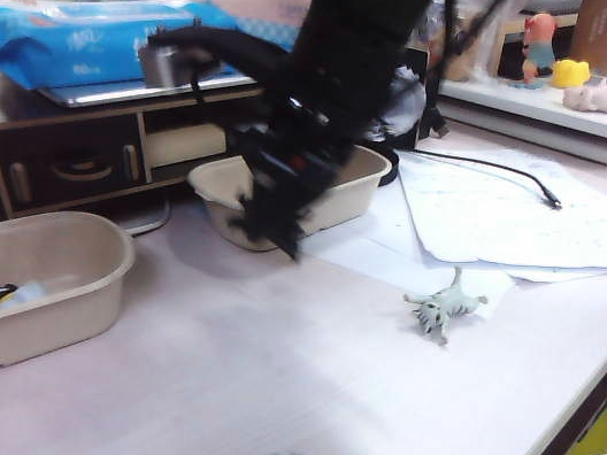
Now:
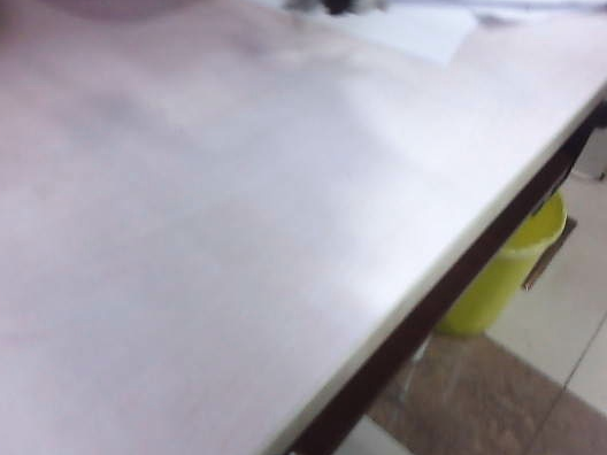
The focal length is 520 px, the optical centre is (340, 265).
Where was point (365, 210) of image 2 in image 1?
[430, 448]
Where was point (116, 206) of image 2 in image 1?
[234, 437]
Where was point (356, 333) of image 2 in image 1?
out of view
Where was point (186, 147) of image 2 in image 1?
[287, 386]
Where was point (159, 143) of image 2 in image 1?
[266, 382]
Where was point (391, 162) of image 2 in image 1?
[450, 404]
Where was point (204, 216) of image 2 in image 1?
[301, 448]
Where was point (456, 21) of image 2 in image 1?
[497, 280]
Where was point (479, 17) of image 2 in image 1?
[515, 278]
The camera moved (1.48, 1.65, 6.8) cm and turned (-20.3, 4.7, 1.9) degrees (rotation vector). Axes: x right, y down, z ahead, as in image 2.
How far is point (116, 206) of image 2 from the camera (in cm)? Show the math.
Match in image 1: (234, 437)
Lens distortion: small
Corrected for the turn = (234, 437) rotated by (20.3, -4.7, -1.9) degrees = (198, 252)
Shift in x = 198 − 116 = 82 px
Pixels from centre = 198 − 340 = -142 px
Depth = (focal length × move right − pixels from centre × move ahead) ÷ shift = (520 × 1.48 − (-142) × 6.8) ÷ 82 = (769.6 − (-965.6)) ÷ 82 = 1735.2 ÷ 82 = 21.2 cm
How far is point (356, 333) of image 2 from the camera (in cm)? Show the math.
Match in image 1: out of view, so can't triangulate
Depth ≈ 18.8 cm
